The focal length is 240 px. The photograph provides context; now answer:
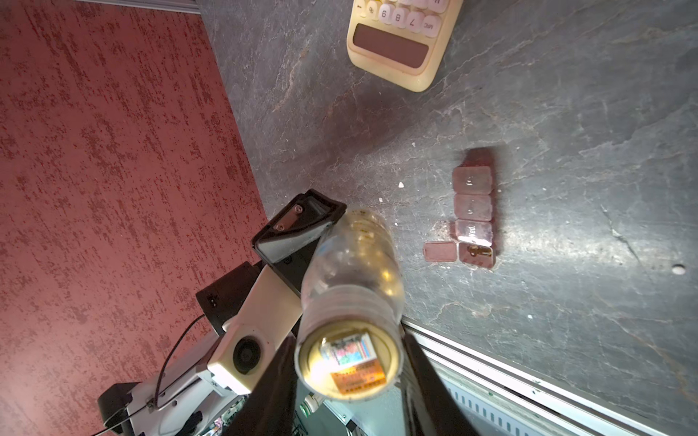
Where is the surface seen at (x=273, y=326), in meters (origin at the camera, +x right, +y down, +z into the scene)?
(-0.056, 0.082, 0.189)

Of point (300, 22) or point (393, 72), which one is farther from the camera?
point (300, 22)

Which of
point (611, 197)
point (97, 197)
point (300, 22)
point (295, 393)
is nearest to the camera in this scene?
point (295, 393)

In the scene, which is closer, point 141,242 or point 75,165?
point 75,165

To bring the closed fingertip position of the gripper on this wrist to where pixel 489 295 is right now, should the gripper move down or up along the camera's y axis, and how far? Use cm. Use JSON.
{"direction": "down", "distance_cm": 5.2}

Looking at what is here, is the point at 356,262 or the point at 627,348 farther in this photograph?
the point at 627,348

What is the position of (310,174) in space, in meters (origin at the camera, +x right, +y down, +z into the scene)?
(-0.072, -0.073, 0.514)

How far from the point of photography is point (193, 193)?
2.217 feet

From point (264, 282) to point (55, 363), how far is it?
67.3cm

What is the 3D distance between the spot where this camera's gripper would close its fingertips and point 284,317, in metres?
0.122

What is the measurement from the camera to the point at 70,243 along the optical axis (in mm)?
526

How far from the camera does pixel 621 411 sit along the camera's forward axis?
0.843ft

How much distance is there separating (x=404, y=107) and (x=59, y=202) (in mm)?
713

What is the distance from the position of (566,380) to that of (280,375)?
1.233ft

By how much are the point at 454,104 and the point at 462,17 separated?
0.074 metres

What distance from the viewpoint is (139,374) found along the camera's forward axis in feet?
2.006

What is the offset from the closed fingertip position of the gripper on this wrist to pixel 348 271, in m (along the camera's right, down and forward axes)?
(0.002, -0.024, 0.020)

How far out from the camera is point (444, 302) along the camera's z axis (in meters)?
0.376

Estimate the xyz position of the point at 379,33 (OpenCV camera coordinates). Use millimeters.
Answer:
(40, -192, 282)

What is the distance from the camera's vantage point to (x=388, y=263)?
123 mm

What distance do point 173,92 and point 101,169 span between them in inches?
9.47

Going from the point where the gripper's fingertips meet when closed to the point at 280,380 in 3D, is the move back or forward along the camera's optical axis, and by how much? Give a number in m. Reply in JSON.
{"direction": "back", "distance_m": 0.021}

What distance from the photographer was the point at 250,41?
0.504m

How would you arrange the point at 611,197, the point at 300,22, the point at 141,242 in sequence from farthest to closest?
the point at 141,242, the point at 300,22, the point at 611,197

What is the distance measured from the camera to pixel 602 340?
248 mm

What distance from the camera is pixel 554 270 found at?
0.257 metres

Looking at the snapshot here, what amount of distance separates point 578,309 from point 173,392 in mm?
467
